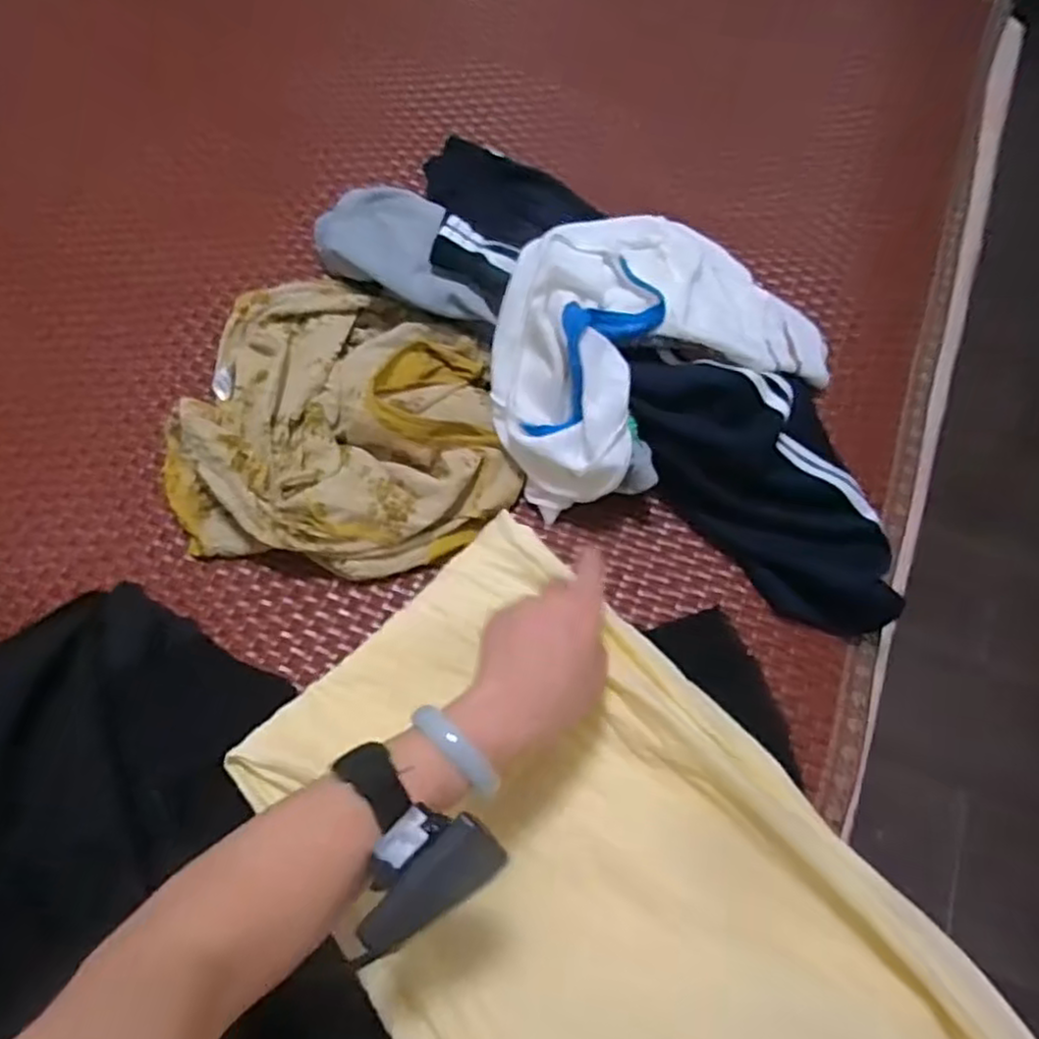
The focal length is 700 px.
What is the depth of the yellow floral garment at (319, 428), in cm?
60.3
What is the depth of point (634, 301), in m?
0.55
